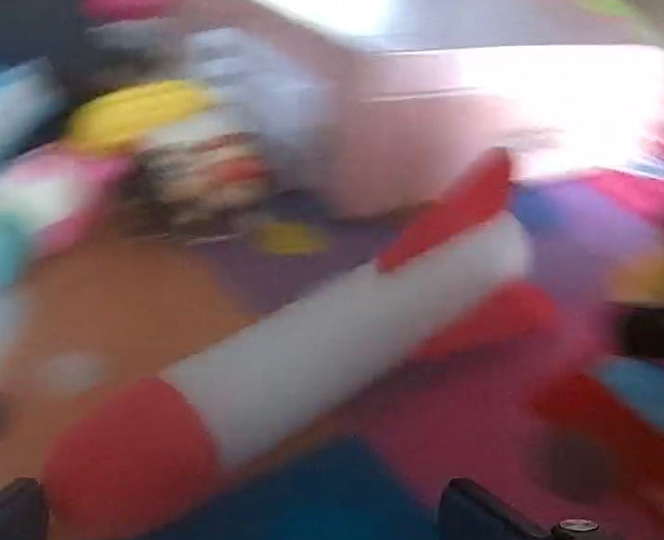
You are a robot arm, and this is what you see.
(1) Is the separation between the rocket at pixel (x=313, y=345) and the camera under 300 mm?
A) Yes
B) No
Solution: A) Yes
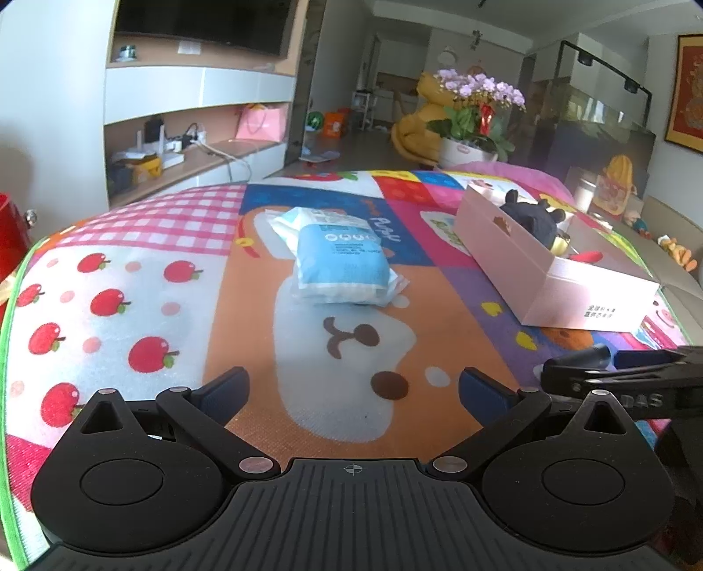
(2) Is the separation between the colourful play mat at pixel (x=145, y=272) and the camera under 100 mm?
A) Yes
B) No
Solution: B) No
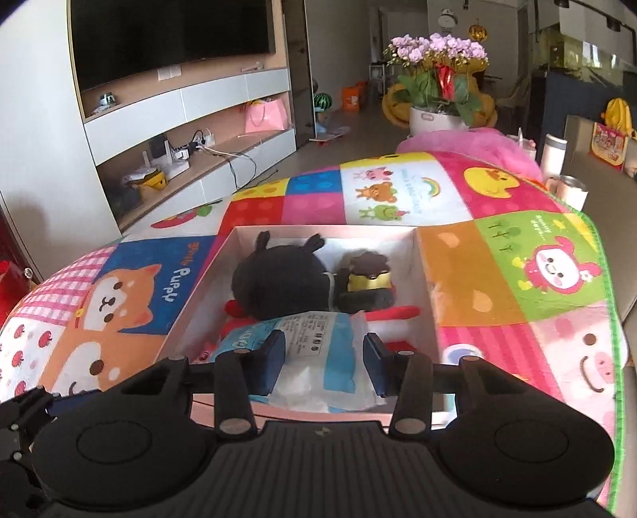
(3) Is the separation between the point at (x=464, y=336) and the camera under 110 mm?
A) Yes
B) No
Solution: B) No
